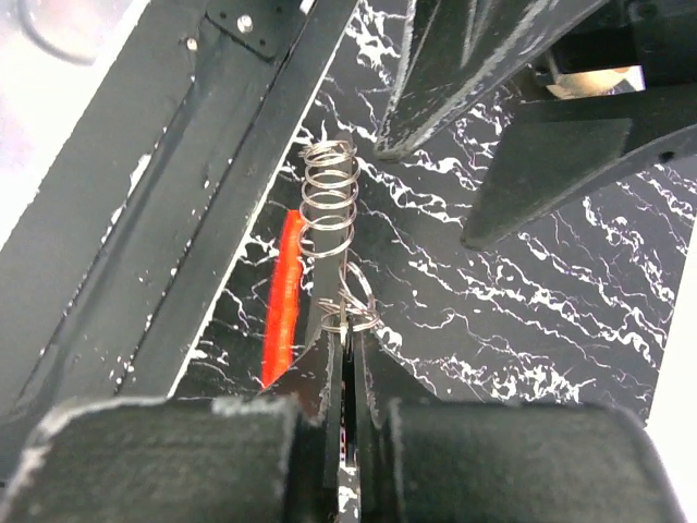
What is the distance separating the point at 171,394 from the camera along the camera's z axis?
0.37m

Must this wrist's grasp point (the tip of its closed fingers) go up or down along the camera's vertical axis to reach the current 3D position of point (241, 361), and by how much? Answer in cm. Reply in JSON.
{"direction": "down", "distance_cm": 6.9}

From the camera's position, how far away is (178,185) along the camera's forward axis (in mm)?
373

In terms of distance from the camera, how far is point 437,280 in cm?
49.8

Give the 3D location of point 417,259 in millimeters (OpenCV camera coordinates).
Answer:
(74, -7, 486)

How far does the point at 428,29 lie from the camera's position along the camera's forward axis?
0.15 metres

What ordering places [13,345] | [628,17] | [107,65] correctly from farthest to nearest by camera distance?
[107,65] → [13,345] → [628,17]

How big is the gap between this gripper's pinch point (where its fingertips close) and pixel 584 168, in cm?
10.9

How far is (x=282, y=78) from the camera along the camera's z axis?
1.395ft

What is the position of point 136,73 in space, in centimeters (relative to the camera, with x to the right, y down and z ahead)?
(-18.3, -16.3, 35.8)

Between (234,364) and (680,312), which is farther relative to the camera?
(680,312)

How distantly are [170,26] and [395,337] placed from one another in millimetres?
369

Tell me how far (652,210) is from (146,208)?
0.76 metres

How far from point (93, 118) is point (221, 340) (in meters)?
0.21

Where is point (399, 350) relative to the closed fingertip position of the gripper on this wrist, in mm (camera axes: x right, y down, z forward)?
(53, 74, 324)

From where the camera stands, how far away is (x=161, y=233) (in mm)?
367

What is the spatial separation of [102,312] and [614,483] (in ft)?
1.27

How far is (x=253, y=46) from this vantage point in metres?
0.40

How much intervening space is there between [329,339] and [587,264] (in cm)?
61.8

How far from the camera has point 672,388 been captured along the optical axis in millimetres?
693

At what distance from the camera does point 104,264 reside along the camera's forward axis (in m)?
0.35

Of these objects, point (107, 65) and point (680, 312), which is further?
point (680, 312)

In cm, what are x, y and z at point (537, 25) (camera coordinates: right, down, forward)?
(5.2, -6.8, 11.9)

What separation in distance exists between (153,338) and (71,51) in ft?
0.80

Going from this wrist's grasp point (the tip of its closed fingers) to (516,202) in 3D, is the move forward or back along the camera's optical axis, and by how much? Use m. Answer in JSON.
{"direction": "forward", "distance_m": 0.028}

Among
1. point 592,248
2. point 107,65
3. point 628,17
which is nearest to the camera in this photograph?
point 628,17

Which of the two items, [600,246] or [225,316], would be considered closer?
[225,316]
